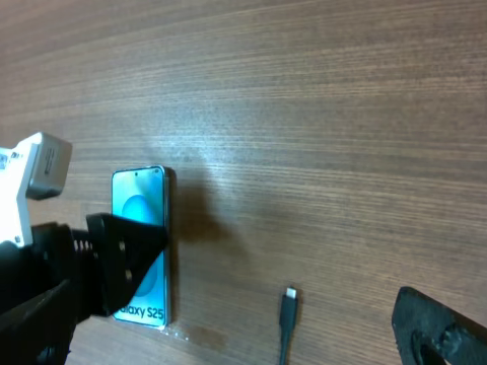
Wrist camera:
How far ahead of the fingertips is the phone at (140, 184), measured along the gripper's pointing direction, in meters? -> 0.212 m
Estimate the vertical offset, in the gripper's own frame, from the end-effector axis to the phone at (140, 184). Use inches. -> down by 2.4 in
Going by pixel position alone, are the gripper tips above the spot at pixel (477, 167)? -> no
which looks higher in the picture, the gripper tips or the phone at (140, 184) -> the phone at (140, 184)
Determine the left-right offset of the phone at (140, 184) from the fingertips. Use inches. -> left by 3.6 in
